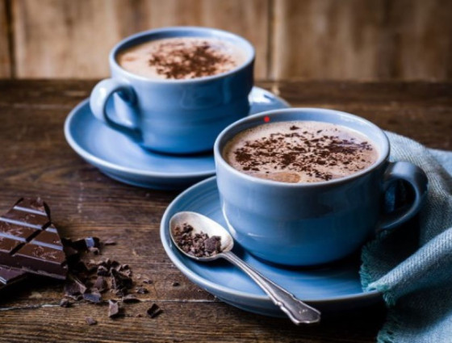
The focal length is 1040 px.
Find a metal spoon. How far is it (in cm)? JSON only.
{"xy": [226, 253], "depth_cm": 58.1}
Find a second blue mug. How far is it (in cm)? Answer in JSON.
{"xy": [173, 99], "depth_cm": 69.1}
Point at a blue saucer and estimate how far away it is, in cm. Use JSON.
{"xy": [139, 158], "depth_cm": 72.1}
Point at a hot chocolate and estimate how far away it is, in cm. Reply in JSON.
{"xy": [300, 152], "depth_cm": 59.8}
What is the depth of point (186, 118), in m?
0.699
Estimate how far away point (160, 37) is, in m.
0.800
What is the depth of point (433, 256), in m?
0.559
